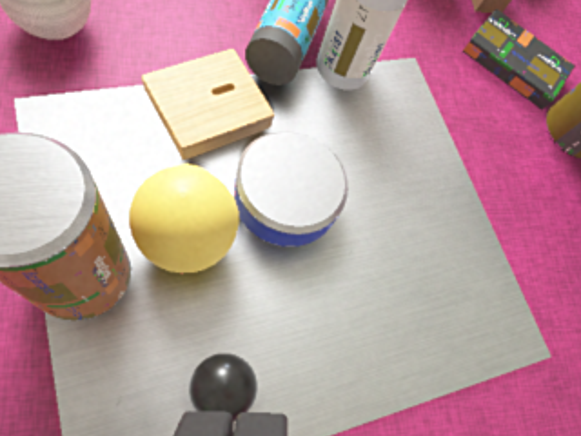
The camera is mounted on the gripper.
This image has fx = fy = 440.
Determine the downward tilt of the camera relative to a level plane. Around 63°
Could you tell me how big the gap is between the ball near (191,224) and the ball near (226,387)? Around 5.5 cm
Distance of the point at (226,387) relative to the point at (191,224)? Around 9.8 cm
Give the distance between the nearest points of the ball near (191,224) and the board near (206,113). Around 3.4 cm
